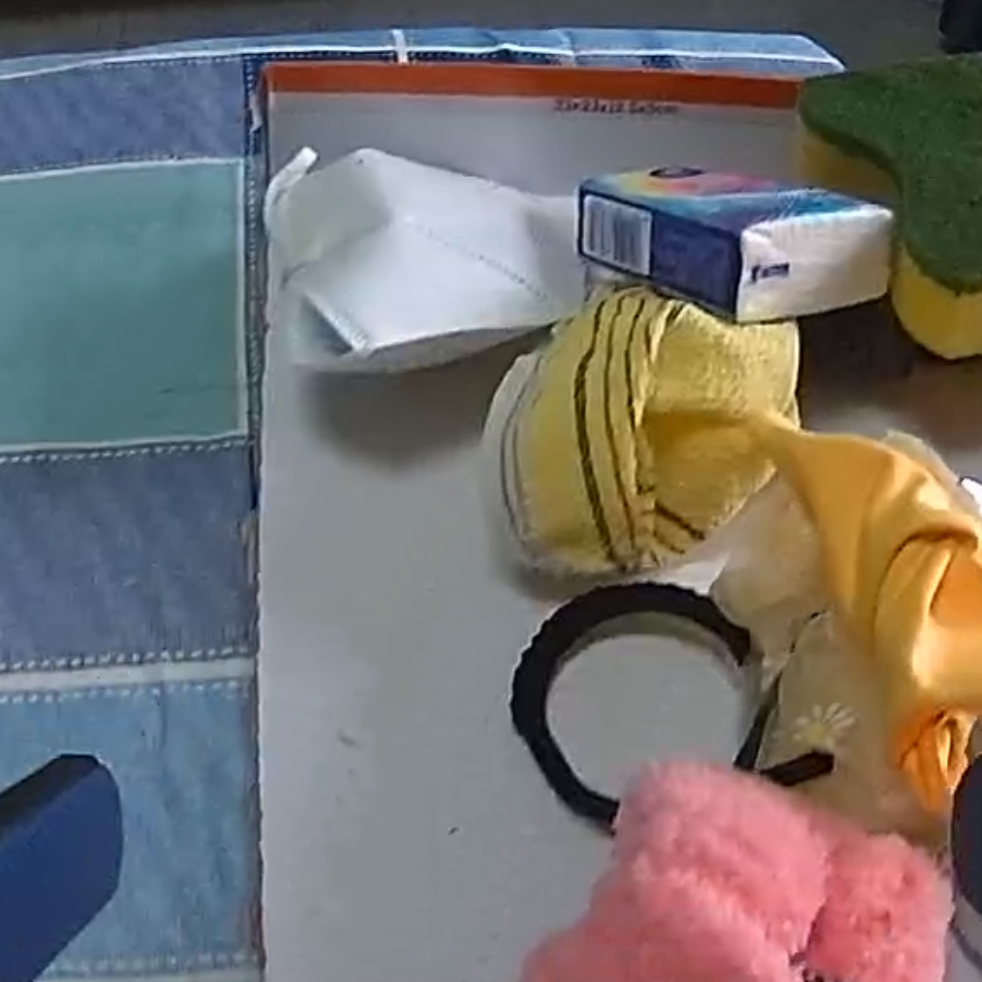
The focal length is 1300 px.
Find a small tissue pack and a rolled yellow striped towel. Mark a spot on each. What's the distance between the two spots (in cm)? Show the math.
Small tissue pack: pixel (728, 245), depth ≈ 29.1 cm
Rolled yellow striped towel: pixel (636, 437), depth ≈ 27.5 cm
Difference across the image ≈ 5.0 cm
Depth difference = 29.1 - 27.5 = 1.6 cm
Straight-line distance = √(difference across the image² + depth difference²) = √(5.0² + 1.6²) = 5.2 cm
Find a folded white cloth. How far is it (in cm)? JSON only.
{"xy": [407, 283], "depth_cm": 29.8}
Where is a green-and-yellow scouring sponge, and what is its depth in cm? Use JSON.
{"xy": [975, 200], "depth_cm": 31.0}
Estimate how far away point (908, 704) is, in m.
0.216
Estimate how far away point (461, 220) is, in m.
0.317
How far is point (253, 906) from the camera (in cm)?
24.1
